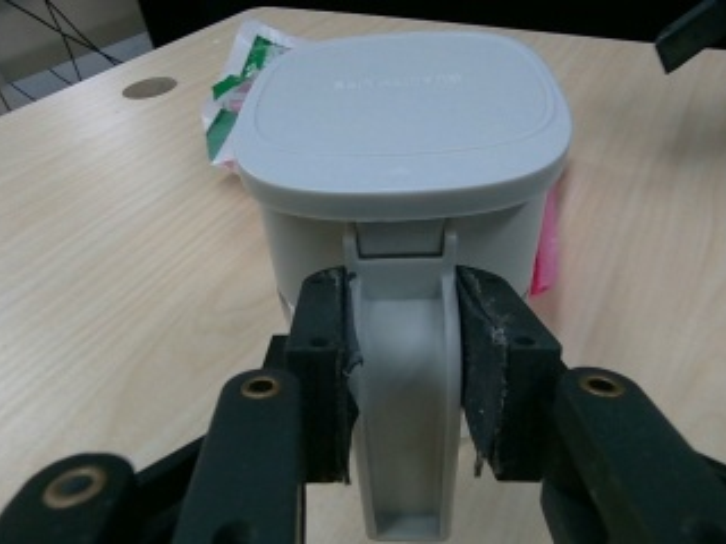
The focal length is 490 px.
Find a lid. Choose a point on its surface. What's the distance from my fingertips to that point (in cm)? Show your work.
Where the fingertips would meet: at (402, 305), depth ≈ 11.4 cm
Lid: at (404, 125), depth ≈ 9.6 cm
Forward = object depth - fingertip depth = 9.6 - 11.4 = -1.8 cm
Right of the fingertips ≈ -0.1 cm
Down from the fingertips ≈ -3.6 cm
Distance = sqrt(forward^2 + right^2 + down^2) = sqrt((-1.8)^2 + (-0.1)^2 + (-3.6)^2) = 4.0 cm
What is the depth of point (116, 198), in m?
0.309
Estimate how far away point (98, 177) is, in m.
0.330
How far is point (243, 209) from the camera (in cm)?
29.1
